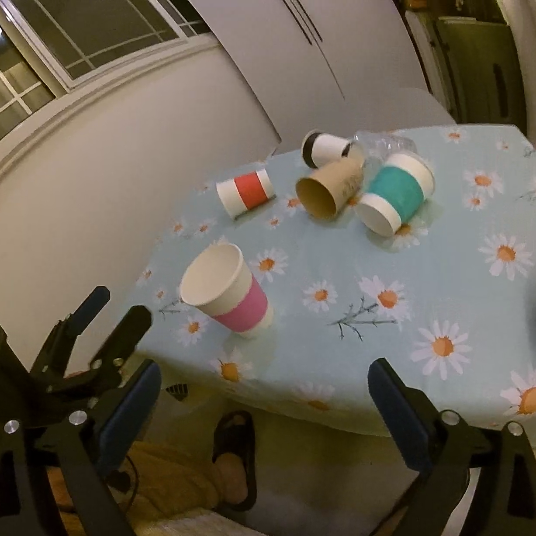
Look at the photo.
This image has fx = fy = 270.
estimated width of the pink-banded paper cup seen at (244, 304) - 0.06 m
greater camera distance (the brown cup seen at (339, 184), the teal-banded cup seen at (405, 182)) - the brown cup
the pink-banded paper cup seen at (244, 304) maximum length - 0.10 m
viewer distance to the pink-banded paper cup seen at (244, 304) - 0.26 m
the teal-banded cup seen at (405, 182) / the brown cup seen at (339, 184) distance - 0.09 m
